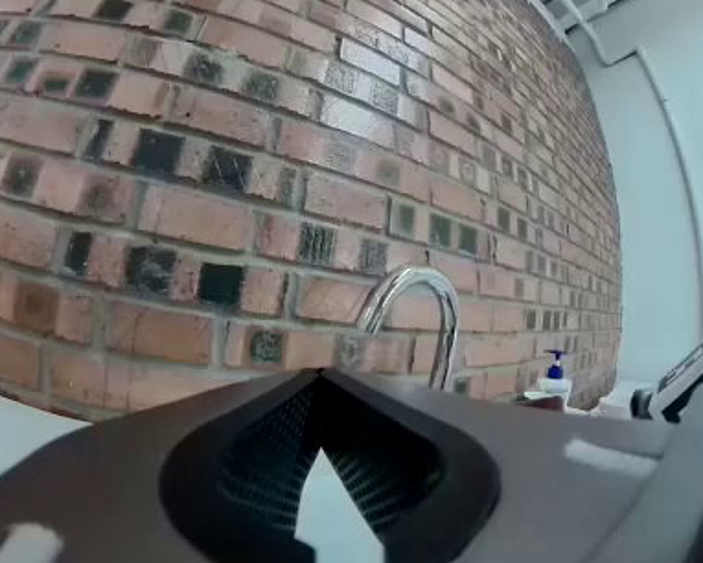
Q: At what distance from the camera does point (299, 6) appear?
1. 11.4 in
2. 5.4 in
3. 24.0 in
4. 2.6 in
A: 1
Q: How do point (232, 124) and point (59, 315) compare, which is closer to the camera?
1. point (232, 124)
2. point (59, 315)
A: 2
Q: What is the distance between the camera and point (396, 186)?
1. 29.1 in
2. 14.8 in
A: 2
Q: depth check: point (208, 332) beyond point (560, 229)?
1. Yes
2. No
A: 2
